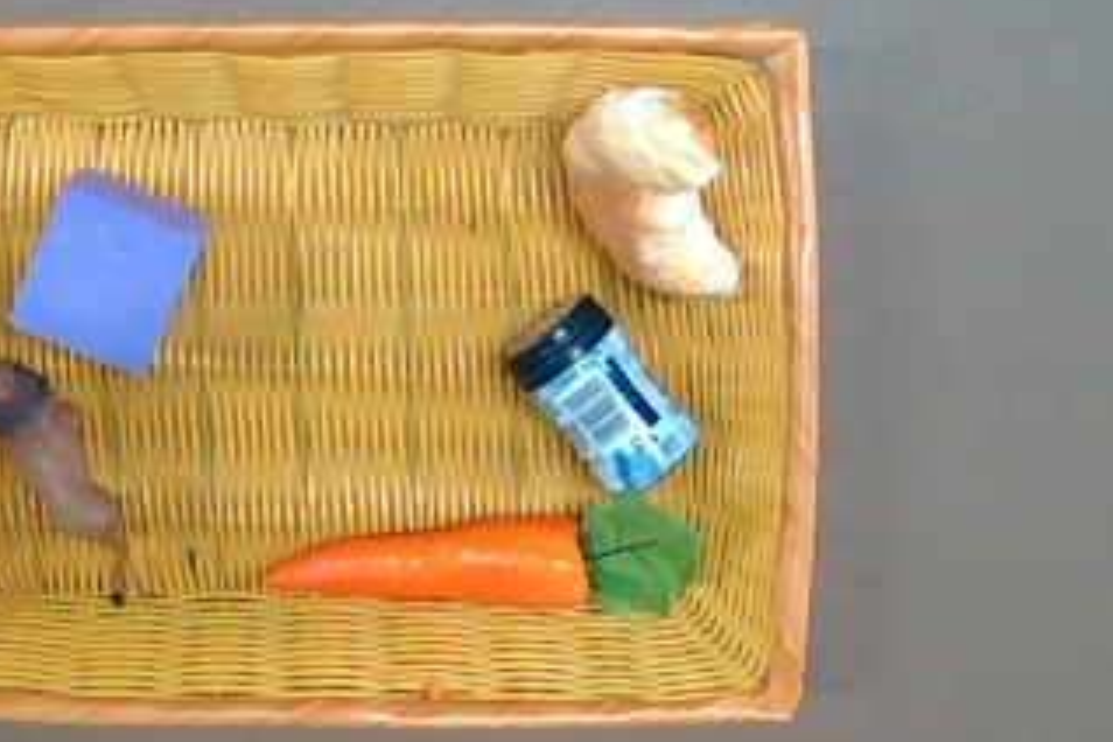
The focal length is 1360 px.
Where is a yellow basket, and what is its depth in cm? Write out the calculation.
Pixel: (330, 393)
Opposite edges: (311, 26), (311, 722)
Span in the image = 722 − 26 = 696 px
Real span ≈ 28.2 cm
Distance = focal length × real span / span in the image = 1360 × 28.2 / 696 = 55.1 cm
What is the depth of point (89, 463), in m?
0.58
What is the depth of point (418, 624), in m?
0.60
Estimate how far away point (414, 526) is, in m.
0.61
